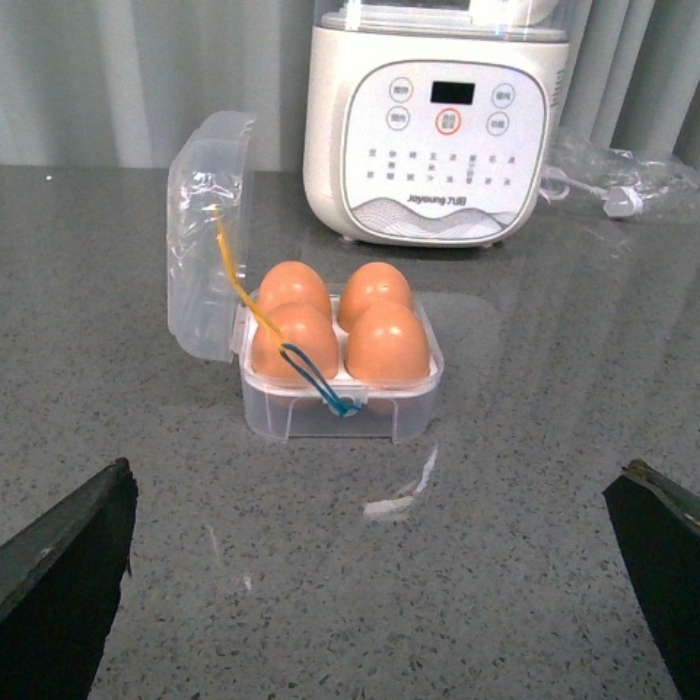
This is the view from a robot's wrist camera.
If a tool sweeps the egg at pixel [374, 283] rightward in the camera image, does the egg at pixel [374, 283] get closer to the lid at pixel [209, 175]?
no
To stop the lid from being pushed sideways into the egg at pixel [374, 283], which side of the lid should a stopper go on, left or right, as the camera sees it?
right
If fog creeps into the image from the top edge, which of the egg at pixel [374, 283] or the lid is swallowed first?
the lid
